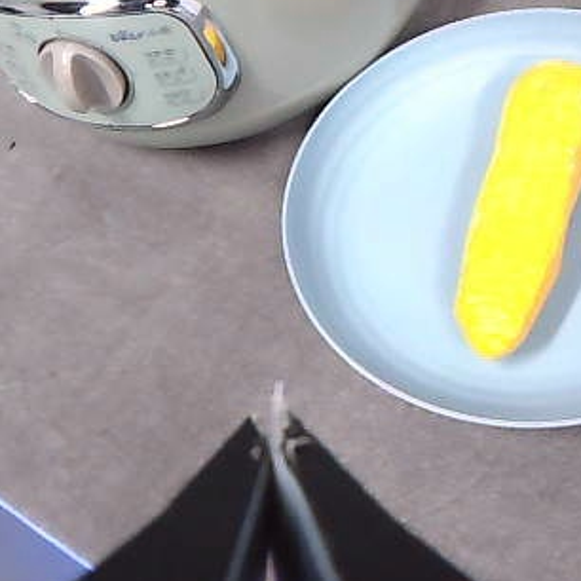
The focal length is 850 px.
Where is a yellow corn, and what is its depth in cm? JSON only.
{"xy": [551, 126], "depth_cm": 34.7}
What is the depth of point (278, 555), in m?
0.114
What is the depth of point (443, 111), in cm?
40.6
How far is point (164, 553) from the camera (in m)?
0.087
